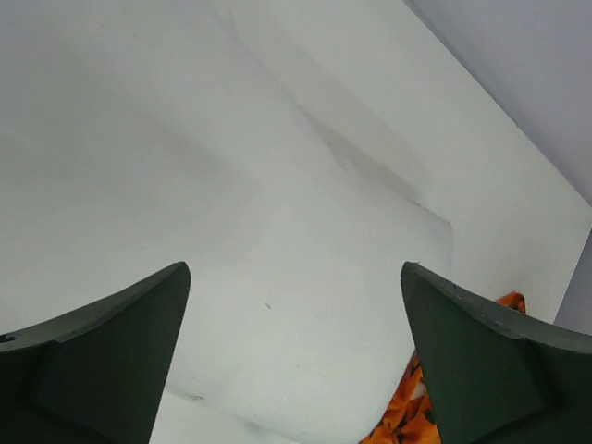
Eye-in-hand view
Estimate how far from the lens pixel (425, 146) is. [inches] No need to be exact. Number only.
22

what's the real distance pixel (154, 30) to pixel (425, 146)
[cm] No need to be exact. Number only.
40

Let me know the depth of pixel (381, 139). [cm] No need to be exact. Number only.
52

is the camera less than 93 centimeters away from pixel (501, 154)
Yes

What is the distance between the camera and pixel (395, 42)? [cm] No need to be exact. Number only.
51

